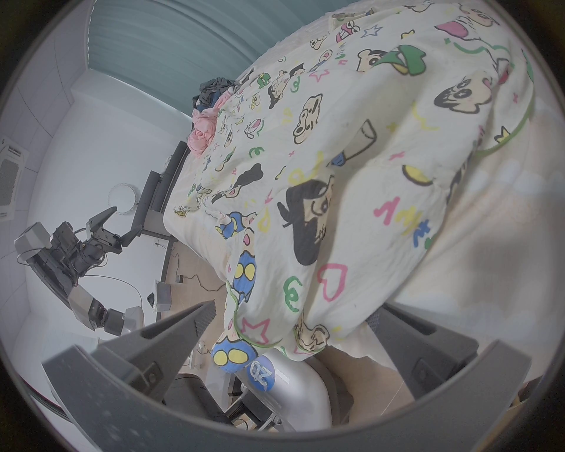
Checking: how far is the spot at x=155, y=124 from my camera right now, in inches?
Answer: 65.1 inches.
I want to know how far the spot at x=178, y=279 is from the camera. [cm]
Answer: 152.9 centimeters.
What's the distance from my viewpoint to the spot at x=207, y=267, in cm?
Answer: 116.2 centimeters.
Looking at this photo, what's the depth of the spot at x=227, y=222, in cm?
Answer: 15.2 centimeters.
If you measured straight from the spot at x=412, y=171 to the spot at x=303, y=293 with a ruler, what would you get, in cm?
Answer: 7.8 centimeters.
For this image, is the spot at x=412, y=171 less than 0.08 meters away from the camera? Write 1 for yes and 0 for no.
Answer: 1
